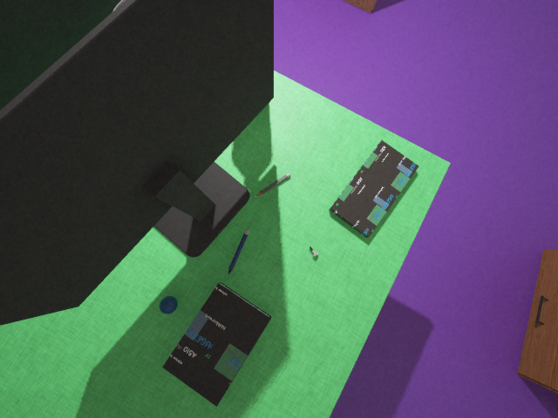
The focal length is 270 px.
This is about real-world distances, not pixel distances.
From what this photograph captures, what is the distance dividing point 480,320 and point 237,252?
140.5 centimetres

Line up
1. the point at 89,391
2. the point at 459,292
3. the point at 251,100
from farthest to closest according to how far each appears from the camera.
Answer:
the point at 459,292 > the point at 89,391 > the point at 251,100

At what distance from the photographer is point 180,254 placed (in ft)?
2.217

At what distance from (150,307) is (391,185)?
2.164 feet

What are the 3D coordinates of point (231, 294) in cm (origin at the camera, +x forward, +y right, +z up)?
(63.7, -11.0, -19.9)

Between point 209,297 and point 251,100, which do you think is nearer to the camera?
point 251,100

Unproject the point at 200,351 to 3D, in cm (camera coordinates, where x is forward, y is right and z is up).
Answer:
(61.3, -17.6, -31.8)

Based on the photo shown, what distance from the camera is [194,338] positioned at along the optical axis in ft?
2.028

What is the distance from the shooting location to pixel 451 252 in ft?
4.741

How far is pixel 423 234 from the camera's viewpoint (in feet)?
4.790

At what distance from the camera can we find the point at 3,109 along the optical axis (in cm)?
21.0

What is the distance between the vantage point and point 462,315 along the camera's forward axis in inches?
54.65

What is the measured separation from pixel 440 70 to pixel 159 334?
6.426 ft

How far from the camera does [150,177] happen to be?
0.422 metres

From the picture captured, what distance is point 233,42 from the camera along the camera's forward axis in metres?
0.367

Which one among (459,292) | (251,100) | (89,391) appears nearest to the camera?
(251,100)

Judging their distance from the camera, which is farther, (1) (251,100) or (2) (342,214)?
(2) (342,214)

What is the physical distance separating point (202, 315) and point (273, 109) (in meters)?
0.555

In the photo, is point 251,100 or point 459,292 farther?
point 459,292

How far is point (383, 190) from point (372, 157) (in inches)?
3.56

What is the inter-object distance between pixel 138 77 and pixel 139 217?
266mm

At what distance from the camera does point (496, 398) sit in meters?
1.321

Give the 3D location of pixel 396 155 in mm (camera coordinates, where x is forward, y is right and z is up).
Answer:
(711, 304, 139)
